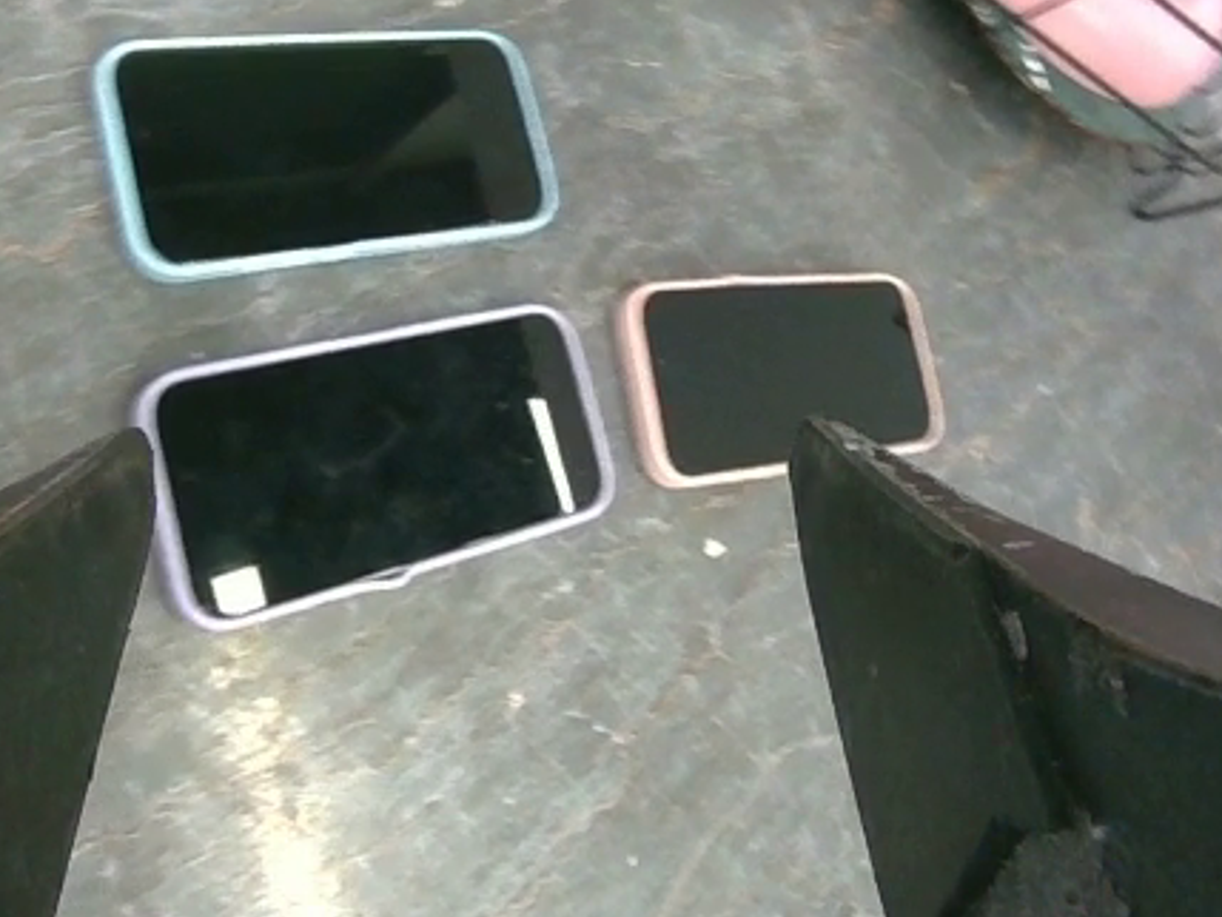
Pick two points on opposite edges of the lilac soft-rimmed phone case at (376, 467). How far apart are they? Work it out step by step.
Real size ~ 7.8 cm
Edge pixels: (350, 337), (400, 586)
Size in the image = sqrt((400 - 350)**2 + (586 - 337)**2) = 254 px
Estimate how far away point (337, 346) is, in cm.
34.8
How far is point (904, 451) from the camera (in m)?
0.45
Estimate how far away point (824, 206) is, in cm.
48.5
